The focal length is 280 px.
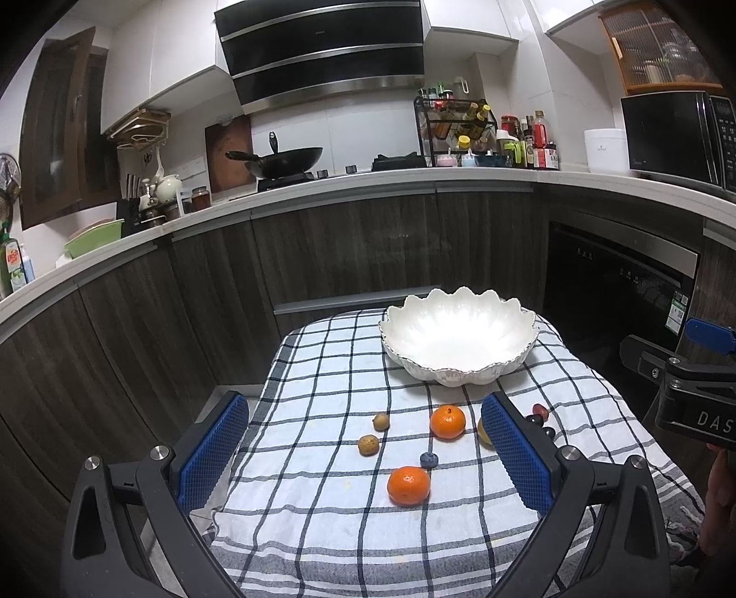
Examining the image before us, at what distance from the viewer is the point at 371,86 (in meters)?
1.01

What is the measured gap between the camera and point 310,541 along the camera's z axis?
219 millimetres

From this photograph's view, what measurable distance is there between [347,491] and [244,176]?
1447mm

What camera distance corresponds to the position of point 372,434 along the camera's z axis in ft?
1.18

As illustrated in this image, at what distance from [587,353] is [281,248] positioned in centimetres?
103.6

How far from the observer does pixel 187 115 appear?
1.05 m

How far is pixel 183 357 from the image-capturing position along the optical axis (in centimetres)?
91.0

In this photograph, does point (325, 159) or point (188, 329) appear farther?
point (325, 159)

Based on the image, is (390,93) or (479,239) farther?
(390,93)

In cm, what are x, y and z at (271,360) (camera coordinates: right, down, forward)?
(-36.6, 18.9, 106.7)

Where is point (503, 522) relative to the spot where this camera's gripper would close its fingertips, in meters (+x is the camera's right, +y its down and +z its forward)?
(0.142, 0.179, 0.072)

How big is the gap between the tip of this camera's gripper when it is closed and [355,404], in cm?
30.7

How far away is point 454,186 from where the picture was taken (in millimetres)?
784

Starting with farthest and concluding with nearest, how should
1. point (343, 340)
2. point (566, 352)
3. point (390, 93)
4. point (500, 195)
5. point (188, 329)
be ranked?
point (390, 93)
point (188, 329)
point (500, 195)
point (343, 340)
point (566, 352)

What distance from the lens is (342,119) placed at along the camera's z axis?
3.758 feet

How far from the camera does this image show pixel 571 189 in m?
0.61

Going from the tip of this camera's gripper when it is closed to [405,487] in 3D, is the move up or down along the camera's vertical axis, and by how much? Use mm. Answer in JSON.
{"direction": "down", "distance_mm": 140}

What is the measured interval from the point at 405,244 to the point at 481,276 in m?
0.29

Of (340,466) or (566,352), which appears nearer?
(340,466)

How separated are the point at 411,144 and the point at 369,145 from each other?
210 mm

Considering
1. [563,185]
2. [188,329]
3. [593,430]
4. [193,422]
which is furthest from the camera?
[188,329]

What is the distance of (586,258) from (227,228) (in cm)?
112.4

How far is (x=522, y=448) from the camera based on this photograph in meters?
0.07

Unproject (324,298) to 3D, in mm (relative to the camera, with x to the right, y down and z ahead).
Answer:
(-132, -48, 954)

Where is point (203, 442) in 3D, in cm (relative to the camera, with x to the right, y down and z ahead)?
(-5.2, 4.2, 7.4)

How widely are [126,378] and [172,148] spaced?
130.2 centimetres

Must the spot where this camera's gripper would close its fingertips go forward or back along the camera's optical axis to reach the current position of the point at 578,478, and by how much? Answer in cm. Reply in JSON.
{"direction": "back", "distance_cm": 8.1}
